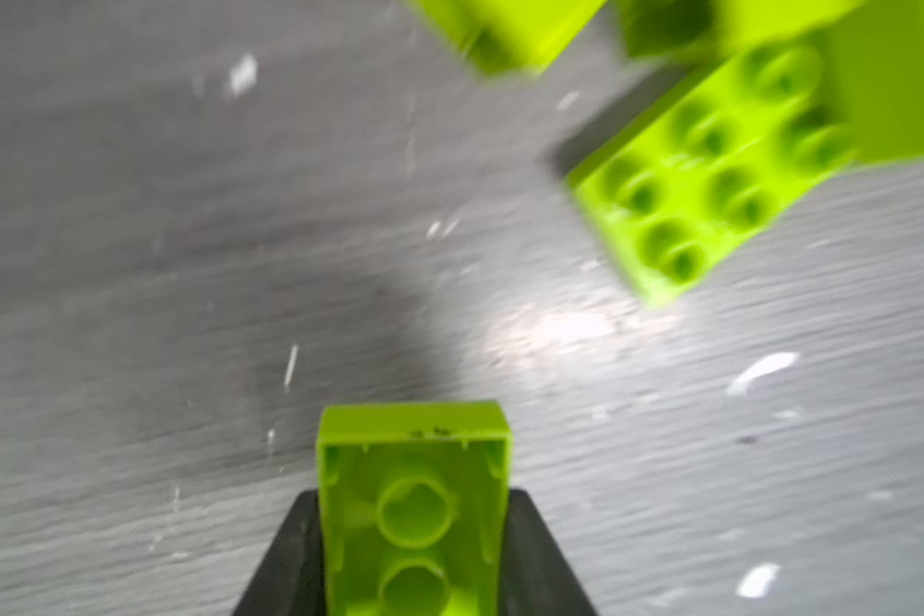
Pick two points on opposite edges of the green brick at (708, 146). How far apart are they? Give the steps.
Real size ~ 3.1 cm
Opposite edges: (668, 95), (769, 223)
Apparent size = sqrt((769 - 668)**2 + (223 - 95)**2) = 163 px
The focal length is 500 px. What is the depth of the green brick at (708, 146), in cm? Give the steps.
Distance = focal length * real size / apparent size = 500 * 3.1 / 163 = 9.5 cm
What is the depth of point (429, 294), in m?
0.109
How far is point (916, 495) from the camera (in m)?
0.135
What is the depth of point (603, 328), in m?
0.115
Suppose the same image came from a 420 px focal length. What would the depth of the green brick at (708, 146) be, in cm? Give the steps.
Distance = focal length * real size / apparent size = 420 * 3.1 / 163 = 8.0 cm
